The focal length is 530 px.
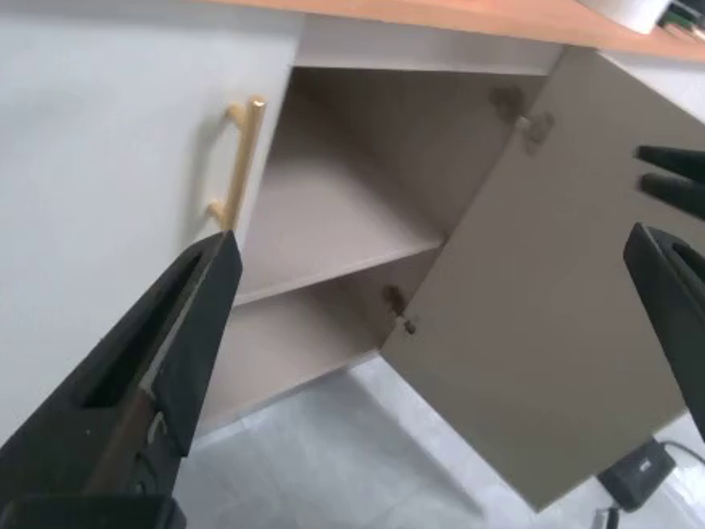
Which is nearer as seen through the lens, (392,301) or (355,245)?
(355,245)

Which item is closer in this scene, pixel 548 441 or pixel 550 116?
pixel 550 116

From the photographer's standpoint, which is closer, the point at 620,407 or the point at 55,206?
the point at 55,206

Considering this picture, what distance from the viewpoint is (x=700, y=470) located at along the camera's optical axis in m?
1.193

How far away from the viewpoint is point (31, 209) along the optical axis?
0.335 m

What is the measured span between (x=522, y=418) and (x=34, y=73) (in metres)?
0.764

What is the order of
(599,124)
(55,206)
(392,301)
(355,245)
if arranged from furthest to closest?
(392,301)
(355,245)
(599,124)
(55,206)

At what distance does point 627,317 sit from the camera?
0.647m

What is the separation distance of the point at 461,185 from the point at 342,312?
362 millimetres

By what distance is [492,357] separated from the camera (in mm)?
811

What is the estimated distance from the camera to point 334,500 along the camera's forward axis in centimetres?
88.9

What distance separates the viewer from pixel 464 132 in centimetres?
74.1

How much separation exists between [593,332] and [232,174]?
52.6 cm

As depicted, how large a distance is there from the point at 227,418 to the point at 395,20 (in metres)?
0.648

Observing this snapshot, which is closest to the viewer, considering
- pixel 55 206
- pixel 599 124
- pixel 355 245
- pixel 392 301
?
pixel 55 206

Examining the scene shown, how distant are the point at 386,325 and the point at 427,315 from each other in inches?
4.44

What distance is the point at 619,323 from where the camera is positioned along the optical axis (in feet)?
2.153

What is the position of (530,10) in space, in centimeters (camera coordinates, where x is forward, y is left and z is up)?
(49.6, -17.4, 24.8)

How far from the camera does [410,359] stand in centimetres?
93.2

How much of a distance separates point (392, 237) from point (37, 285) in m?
0.490

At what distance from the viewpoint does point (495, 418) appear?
33.26 inches

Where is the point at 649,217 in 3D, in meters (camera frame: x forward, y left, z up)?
(0.584, -0.348, 0.055)

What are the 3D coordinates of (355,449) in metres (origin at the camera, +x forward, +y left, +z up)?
(0.966, -0.007, -0.340)
